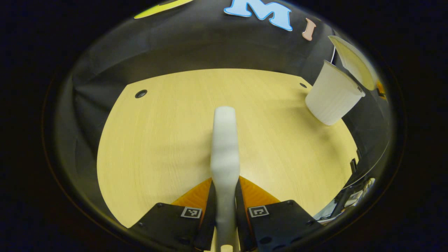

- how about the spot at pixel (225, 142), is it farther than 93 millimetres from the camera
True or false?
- True.
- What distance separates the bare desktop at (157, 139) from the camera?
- 258 millimetres.
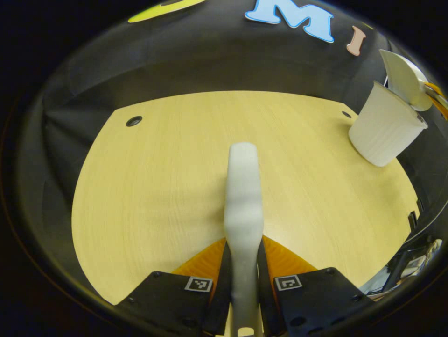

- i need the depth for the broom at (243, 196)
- 136 millimetres.
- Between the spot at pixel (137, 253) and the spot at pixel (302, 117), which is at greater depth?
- The spot at pixel (302, 117).
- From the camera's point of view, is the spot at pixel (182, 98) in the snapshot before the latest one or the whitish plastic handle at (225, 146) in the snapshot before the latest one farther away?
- The spot at pixel (182, 98) in the snapshot before the latest one.
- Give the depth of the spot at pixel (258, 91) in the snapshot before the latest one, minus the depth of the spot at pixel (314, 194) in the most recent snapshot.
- 163 millimetres.
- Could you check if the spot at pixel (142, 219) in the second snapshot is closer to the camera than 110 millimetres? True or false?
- False.
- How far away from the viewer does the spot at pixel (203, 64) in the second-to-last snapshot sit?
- 453 millimetres.
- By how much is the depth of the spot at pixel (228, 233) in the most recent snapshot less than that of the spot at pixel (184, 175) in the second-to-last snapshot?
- 94 millimetres.
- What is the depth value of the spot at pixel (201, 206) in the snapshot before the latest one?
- 78 millimetres.
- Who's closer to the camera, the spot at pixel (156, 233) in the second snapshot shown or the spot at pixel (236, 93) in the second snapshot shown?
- The spot at pixel (156, 233) in the second snapshot shown.
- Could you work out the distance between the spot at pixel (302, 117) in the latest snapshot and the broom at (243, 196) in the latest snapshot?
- 464 millimetres.
